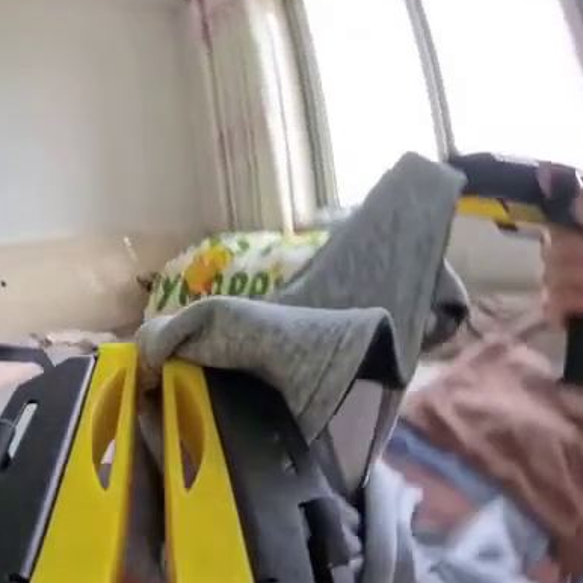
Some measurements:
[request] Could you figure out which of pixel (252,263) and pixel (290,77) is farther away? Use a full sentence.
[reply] Comparing pixel (290,77) and pixel (252,263), the more distant object is pixel (290,77).
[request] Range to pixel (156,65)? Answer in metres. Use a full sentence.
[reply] The camera is separated from pixel (156,65) by 2.7 m.
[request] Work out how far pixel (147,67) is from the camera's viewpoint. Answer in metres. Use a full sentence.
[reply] The distance from the camera to pixel (147,67) is 2.6 m.
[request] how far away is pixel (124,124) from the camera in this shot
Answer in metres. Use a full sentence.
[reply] The camera sees pixel (124,124) at a depth of 2.5 m.
